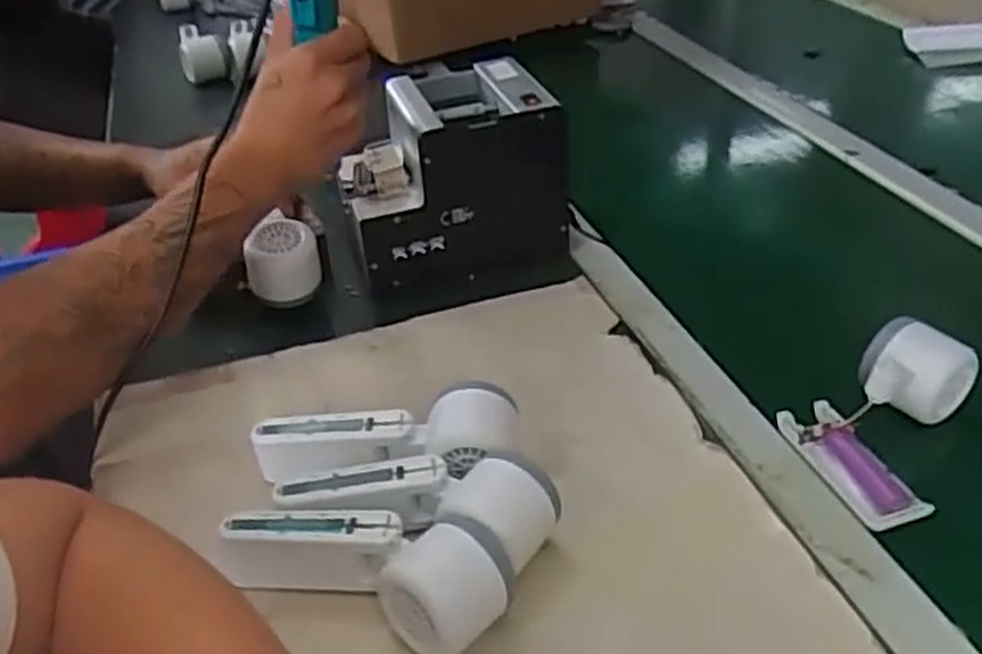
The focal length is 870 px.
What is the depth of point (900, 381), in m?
0.528
